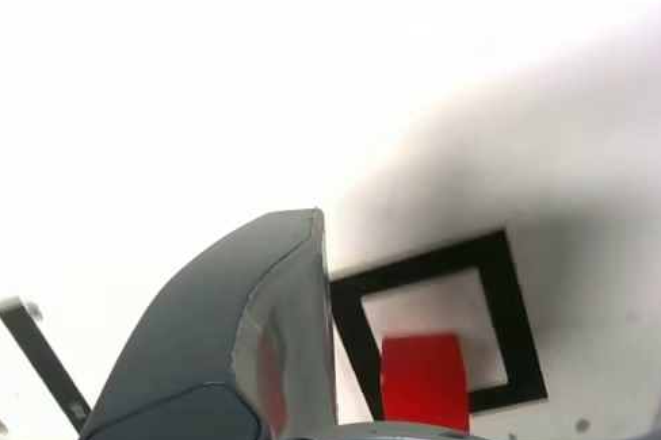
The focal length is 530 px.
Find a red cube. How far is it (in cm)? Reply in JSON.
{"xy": [425, 379], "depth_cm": 24.8}
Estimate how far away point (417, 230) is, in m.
0.261
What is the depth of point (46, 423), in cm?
34.4
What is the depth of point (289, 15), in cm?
22.8
